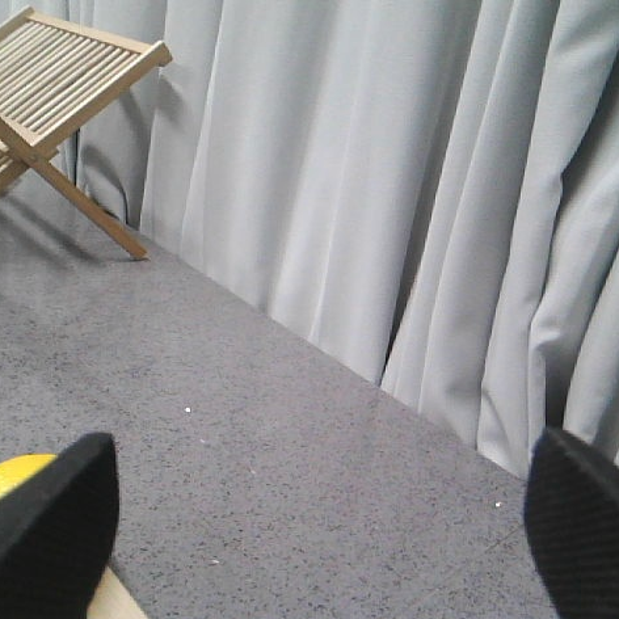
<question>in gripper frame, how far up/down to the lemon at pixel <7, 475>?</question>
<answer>12.2 centimetres down</answer>
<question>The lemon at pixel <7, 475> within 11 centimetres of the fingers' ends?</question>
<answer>no</answer>
